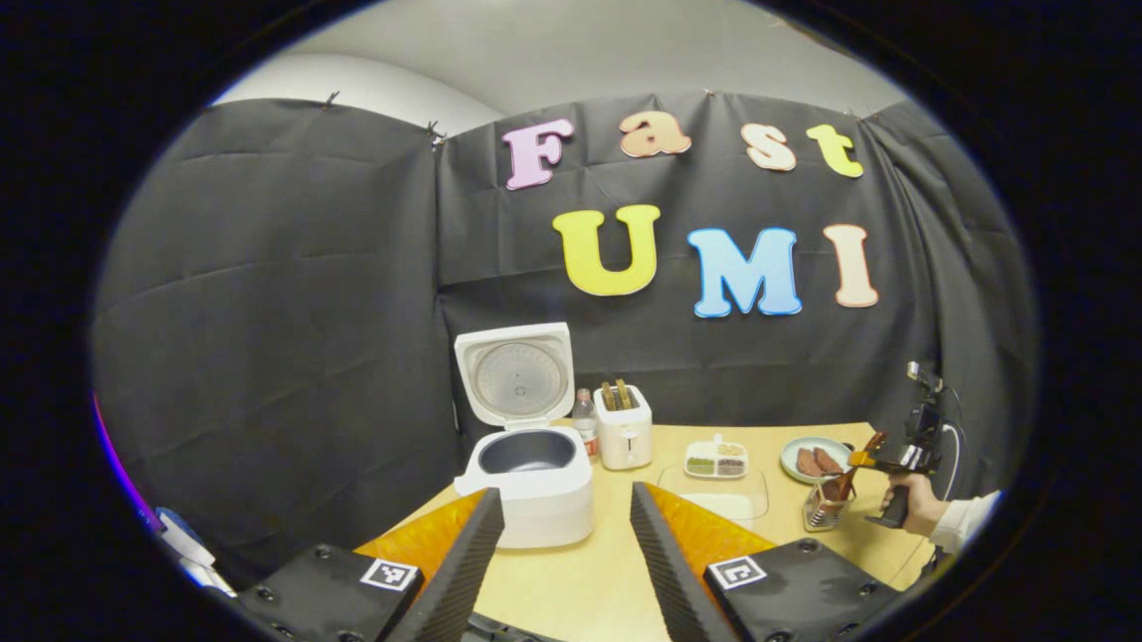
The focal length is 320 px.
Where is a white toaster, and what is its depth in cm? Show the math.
Position in the image: (622, 436)
Edges: (596, 428), (652, 420)
Size in pixels = √((652 − 596)² + (428 − 420)²) = 57 px
True size ≈ 14.3 cm
Depth = focal length × true size / size in pixels = 320 × 14.3 / 57 = 80.3 cm
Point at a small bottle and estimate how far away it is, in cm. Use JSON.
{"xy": [584, 416], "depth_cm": 82.1}
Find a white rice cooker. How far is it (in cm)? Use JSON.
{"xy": [529, 480], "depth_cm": 50.2}
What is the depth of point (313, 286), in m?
0.718
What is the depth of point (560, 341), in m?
0.684
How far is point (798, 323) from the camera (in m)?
0.838
